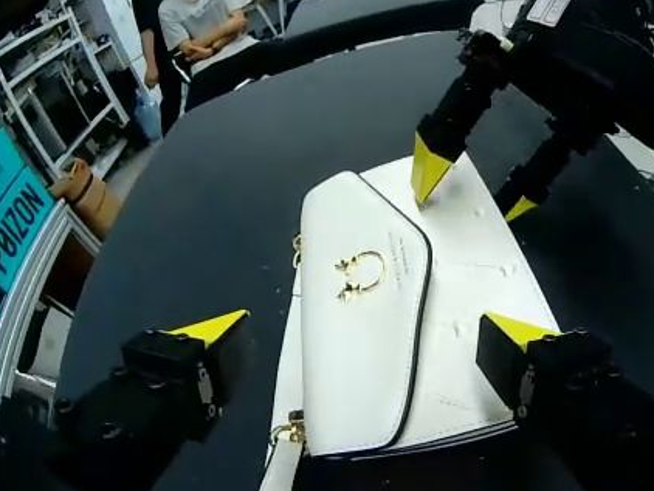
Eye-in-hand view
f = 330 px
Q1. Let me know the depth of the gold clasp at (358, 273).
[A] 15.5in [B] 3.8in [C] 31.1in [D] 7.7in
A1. D

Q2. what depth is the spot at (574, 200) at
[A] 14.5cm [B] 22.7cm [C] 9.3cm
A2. B

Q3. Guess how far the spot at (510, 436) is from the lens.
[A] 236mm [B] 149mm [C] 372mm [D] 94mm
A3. B

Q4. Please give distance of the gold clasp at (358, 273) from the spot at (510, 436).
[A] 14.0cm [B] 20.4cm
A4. A

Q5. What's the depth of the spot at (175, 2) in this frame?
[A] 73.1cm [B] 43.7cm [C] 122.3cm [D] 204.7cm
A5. C

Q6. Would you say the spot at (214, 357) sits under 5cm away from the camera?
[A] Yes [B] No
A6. B

